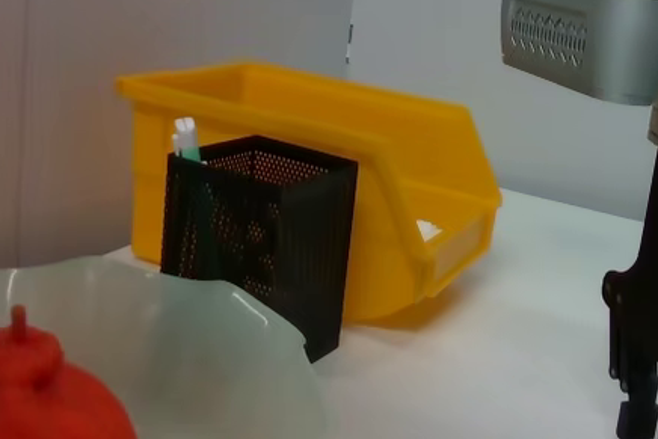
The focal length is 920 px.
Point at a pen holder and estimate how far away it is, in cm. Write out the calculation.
Pixel: (257, 213)
Opposite edges: (164, 235), (347, 255)
Size in the image = sqrt((347 - 164)**2 + (255 - 235)**2) = 184 px
True size ~ 9.5 cm
Distance from the camera = focal length * true size / size in the image = 920 * 9.5 / 184 = 47.5 cm
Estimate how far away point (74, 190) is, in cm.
61.8
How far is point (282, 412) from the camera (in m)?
0.361
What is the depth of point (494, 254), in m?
0.700
